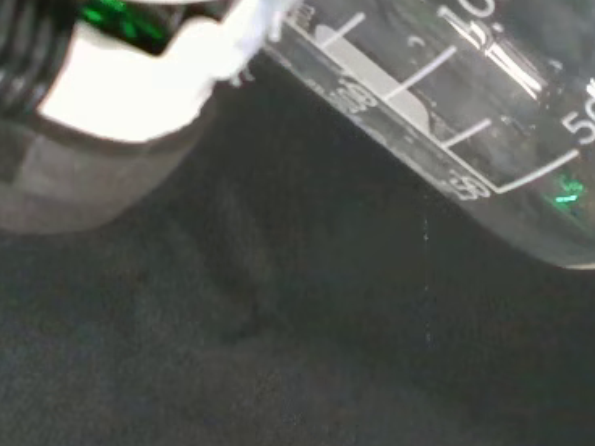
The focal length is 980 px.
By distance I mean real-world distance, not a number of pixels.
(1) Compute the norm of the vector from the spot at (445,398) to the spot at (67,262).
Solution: around 0.124 metres
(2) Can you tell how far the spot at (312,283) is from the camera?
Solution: around 0.289 metres
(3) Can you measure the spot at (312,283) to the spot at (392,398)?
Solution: around 0.045 metres
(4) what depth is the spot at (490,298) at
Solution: around 0.308 metres
